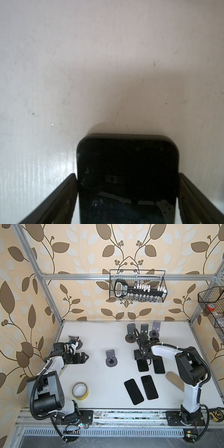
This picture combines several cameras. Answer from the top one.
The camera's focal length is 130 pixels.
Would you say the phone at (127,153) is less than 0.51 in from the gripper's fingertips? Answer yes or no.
No
